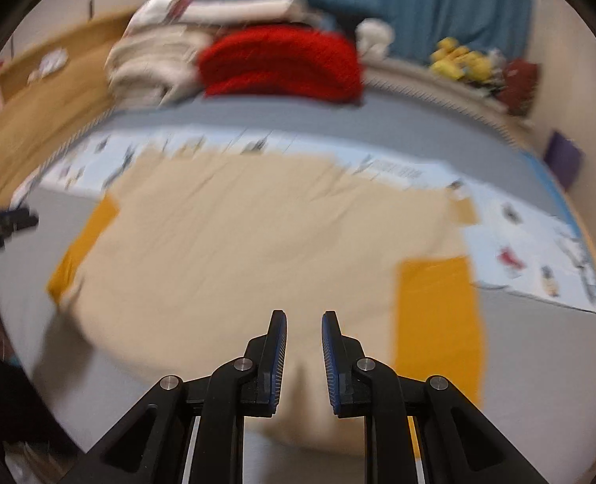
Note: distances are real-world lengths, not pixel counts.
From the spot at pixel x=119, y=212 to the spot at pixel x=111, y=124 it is 809 millimetres.
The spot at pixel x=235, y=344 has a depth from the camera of 229 millimetres.
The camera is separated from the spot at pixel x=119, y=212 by 351 millimetres.
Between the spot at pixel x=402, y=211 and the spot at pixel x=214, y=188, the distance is 305 millimetres.
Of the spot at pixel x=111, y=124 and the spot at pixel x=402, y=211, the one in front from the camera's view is the spot at pixel x=402, y=211.
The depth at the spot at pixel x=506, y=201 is 445 millimetres.
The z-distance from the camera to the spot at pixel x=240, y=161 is 429 millimetres.
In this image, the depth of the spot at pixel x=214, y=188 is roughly 392 millimetres.
